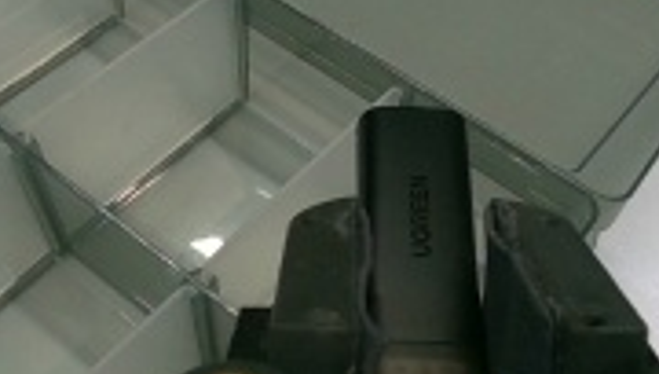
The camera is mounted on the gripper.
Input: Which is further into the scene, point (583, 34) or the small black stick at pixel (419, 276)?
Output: Point (583, 34).
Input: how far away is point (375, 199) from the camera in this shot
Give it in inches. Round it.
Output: ~4 inches.
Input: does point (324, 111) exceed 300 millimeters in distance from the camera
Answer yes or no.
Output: No.
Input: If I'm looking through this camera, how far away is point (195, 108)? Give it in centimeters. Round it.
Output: ~20 centimeters.
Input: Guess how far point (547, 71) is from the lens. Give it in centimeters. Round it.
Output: ~23 centimeters.
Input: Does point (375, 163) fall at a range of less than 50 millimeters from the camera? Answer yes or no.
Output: No.
